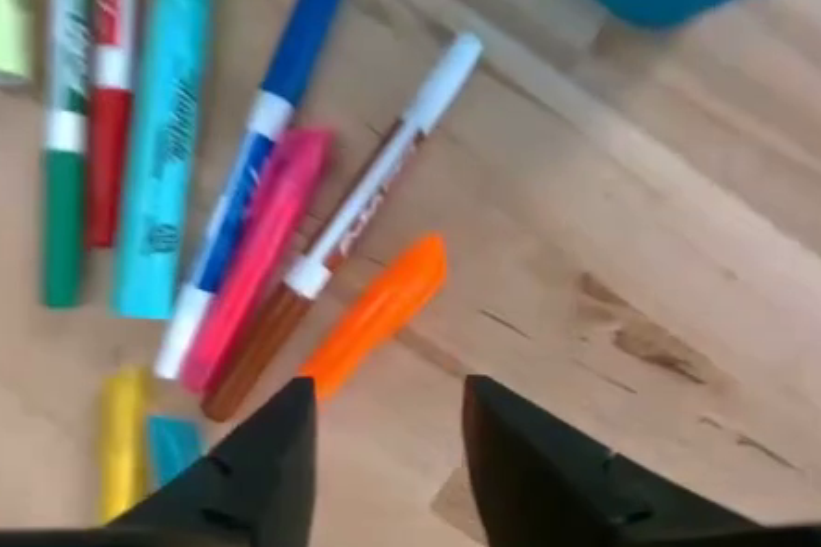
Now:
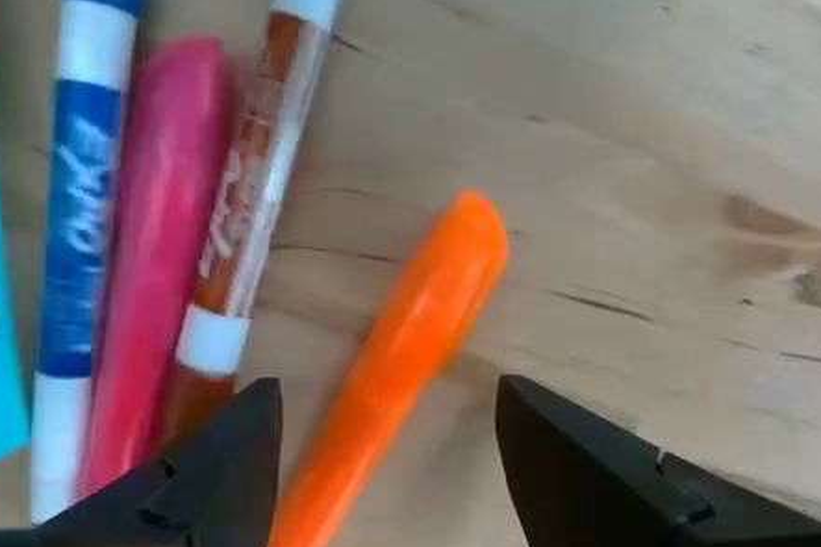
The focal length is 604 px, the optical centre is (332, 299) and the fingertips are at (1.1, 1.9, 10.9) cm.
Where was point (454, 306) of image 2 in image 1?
[408, 297]
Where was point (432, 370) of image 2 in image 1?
[388, 334]
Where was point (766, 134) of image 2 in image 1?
[608, 243]
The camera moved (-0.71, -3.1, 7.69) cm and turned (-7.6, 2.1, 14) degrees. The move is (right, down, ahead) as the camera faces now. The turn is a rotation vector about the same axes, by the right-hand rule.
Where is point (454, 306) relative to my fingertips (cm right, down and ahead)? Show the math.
In image 1: (408, 297)
Lens distortion: small
With the camera's turn undone = (408, 297) rotated by (7.6, -2.1, -14) degrees = (374, 201)
Disparity in y = 201 - 306 = -105 px
Pixels from centre = 201 - 299 = -98 px
Depth = (focal length * move down - pixels from centre * move ahead) / disparity = (604 * (-3.1) - (-98) * 7.69) / (-105) = (-1872.4 - (-753.62)) / (-105) = -1118.78 / (-105) = 10.7 cm
Right of the camera = (x - centre x) * depth / focal length = (454 - 332) * 10.7 / 604 = 2.2 cm
Down from the camera = (y - centre y) * depth / focal length = (306 - 299) * 10.7 / 604 = 0.1 cm
From the fingertips = (right, down, depth) - fingertips = (2.2, 0.1, 10.7) - (1.1, 1.9, 10.9) = (1.1, -1.8, -0.2) cm
Between the fingers? maybe
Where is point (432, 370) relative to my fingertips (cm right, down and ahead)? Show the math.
In image 1: (388, 334)
Lens distortion: small
With the camera's turn undone = (388, 334) rotated by (7.6, -2.1, -14) degrees = (363, 243)
Disparity in y = 243 - 370 = -127 px
Pixels from centre = 243 - 299 = -56 px
Depth = (focal length * move down - pixels from centre * move ahead) / disparity = (604 * (-3.1) - (-56) * 7.69) / (-127) = (-1872.4 - (-430.64)) / (-127) = -1441.76 / (-127) = 11.4 cm
Right of the camera = (x - centre x) * depth / focal length = (432 - 332) * 11.4 / 604 = 1.9 cm
Down from the camera = (y - centre y) * depth / focal length = (370 - 299) * 11.4 / 604 = 1.3 cm
From the fingertips = (right, down, depth) - fingertips = (1.9, 1.3, 11.4) - (1.1, 1.9, 10.9) = (0.8, -0.6, 0.5) cm
Between the fingers? maybe
